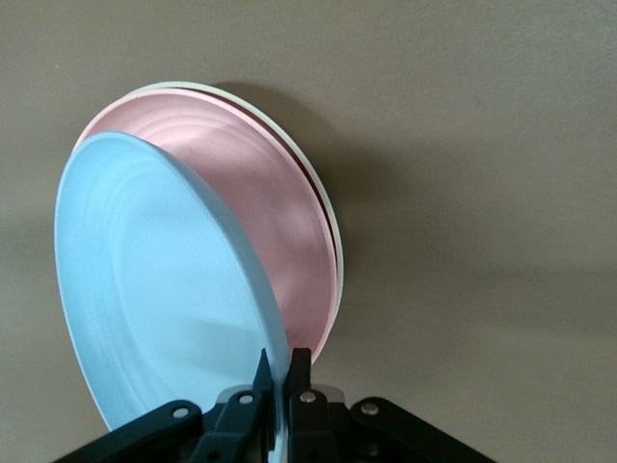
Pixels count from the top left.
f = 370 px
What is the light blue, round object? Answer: a plate
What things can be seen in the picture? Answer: three plates and a black gripper
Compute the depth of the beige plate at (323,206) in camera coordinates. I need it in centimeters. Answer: The beige plate at (323,206) sits about 21.0 cm away.
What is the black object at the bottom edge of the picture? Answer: a robot gripper
